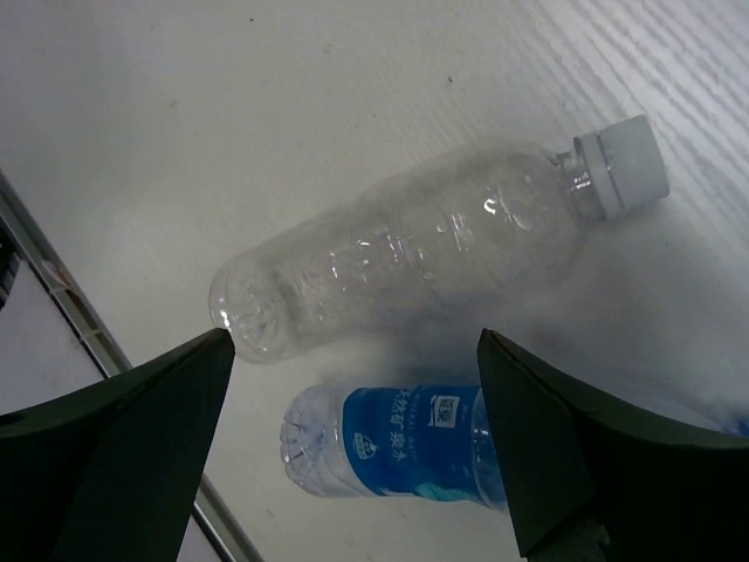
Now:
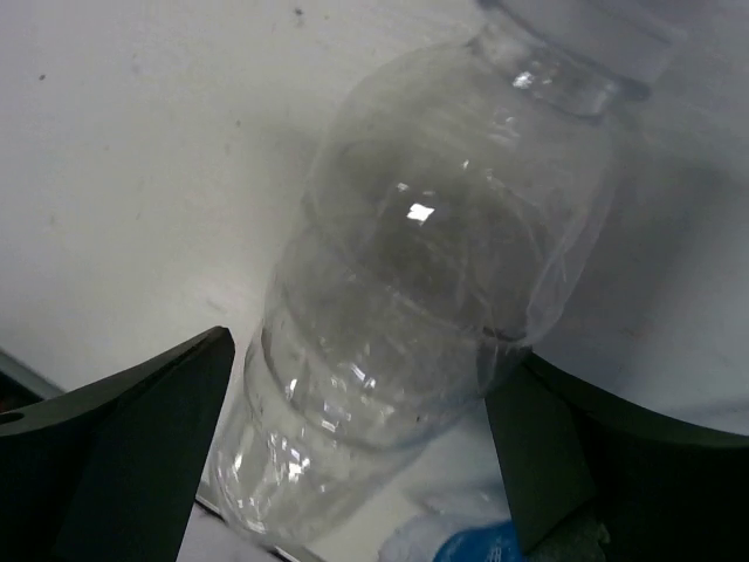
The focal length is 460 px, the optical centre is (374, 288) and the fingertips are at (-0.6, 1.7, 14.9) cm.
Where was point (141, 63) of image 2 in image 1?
[332, 50]
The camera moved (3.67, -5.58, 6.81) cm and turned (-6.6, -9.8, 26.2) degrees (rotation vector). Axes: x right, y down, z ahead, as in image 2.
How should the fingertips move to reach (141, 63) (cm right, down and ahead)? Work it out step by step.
Match in image 1: (332, 50)
Lens distortion: small
With the camera's turn undone = (332, 50) rotated by (6.6, 9.8, -26.2) degrees = (290, 14)
Parallax in x = 290 − 141 = 149 px
Pixels from centre = 290 − 374 = -84 px
Depth = (focal length × move right − pixels from centre × move ahead) ÷ parallax = (460 × 3.67 − (-84) × 6.81) ÷ 149 = (1688.2 − (-572.04)) ÷ 149 = 2260.24 ÷ 149 = 15.2 cm
Right of the camera = (x − centre x) × depth ÷ focal length = (141 − 374) × 15.2 ÷ 460 = -7.7 cm
Down from the camera = (y − centre y) × depth ÷ focal length = (63 − 288) × 15.2 ÷ 460 = -7.4 cm
From the fingertips = (right, down, depth) − fingertips = (-7.7, -7.4, 15.2) − (-0.6, 1.7, 14.9) = (-7.1, -9.1, 0.3) cm
Between the fingers? no
